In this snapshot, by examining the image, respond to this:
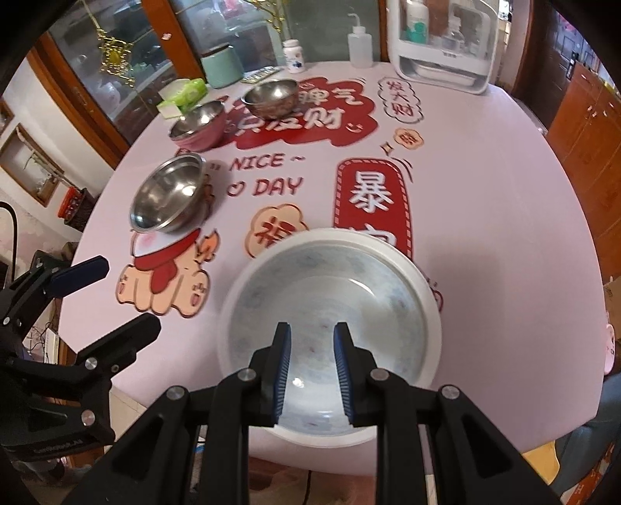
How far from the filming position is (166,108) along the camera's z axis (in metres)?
0.476

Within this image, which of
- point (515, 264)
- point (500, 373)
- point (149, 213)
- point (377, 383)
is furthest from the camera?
point (149, 213)

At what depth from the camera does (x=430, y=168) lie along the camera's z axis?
0.298 metres

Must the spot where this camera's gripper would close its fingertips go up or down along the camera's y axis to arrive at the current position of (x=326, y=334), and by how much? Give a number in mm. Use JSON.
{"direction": "down", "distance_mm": 29}

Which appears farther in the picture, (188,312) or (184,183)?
(184,183)

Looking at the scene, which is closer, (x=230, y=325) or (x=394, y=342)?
(x=394, y=342)

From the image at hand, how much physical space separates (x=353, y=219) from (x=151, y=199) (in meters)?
0.335

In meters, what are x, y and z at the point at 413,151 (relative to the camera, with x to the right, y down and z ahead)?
(0.159, -0.182, 0.315)

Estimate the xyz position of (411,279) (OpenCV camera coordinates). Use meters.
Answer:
(0.102, 0.013, 0.225)

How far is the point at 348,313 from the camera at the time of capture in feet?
0.753

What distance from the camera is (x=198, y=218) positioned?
32.5cm

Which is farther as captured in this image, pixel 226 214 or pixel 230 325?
pixel 226 214

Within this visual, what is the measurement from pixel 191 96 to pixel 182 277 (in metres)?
0.566

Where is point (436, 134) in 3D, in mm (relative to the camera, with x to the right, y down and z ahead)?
(219, -231, 324)

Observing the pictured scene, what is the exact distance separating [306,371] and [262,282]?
0.325 feet

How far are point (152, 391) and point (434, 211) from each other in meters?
0.446

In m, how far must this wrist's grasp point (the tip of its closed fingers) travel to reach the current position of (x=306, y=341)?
0.103

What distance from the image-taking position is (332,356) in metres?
0.215

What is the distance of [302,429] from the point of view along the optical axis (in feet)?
0.591

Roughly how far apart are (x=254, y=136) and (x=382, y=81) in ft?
1.113

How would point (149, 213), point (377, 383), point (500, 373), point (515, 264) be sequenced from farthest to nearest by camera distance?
1. point (149, 213)
2. point (515, 264)
3. point (500, 373)
4. point (377, 383)

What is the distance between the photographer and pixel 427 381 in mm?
187

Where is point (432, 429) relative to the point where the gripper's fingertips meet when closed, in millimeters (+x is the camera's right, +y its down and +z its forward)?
(40, 19, -70)

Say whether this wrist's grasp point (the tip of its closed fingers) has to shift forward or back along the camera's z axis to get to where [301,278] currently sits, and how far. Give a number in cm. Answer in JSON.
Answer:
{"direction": "forward", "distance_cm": 11.3}

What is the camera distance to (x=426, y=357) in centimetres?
19.7

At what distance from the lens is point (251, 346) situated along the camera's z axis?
0.758 ft

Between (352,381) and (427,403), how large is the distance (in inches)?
1.14
